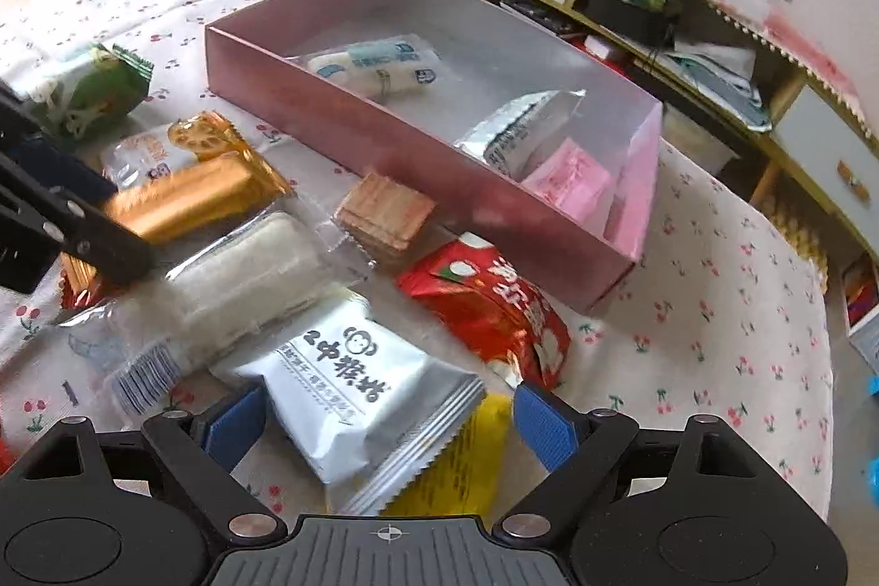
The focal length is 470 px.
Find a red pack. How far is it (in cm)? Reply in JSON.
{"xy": [464, 281], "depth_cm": 18.4}
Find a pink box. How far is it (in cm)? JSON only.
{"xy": [499, 58], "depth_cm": 33.5}
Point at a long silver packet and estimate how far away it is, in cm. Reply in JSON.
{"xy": [370, 408], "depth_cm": 13.4}
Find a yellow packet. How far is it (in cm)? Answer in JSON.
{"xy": [460, 481], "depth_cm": 13.7}
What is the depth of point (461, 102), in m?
0.29
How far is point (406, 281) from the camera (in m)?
0.19
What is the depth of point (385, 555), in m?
0.05
